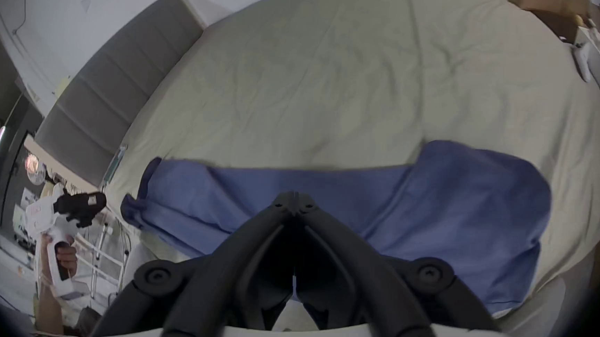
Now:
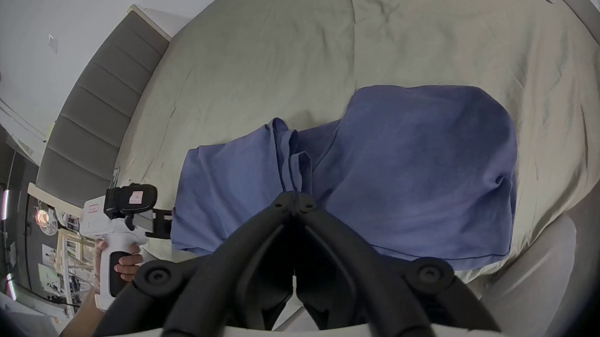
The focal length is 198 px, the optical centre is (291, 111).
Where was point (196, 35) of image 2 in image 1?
[238, 31]
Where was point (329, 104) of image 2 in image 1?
[395, 147]
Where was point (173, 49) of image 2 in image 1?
[208, 39]
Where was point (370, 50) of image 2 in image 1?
[436, 100]
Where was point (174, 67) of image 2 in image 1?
[208, 58]
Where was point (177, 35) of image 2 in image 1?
[214, 26]
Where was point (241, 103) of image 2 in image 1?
[292, 120]
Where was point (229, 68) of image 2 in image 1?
[278, 77]
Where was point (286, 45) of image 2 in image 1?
[348, 71]
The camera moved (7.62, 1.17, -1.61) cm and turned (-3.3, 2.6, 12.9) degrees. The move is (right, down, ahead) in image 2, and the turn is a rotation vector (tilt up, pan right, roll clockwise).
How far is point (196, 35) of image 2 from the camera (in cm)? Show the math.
Same point in image 1: (238, 31)
Lens distortion: too large to triangulate
Depth: about 74.5 cm
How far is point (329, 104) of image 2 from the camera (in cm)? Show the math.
Same point in image 1: (395, 147)
Lens distortion: too large to triangulate
Depth: about 24.9 cm
